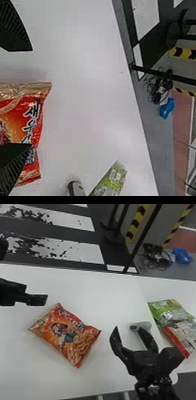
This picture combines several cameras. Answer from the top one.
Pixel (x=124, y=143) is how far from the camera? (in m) Approximately 0.687 meters
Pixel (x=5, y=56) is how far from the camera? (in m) Approximately 0.294 meters
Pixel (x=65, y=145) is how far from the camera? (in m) Approximately 0.465 meters
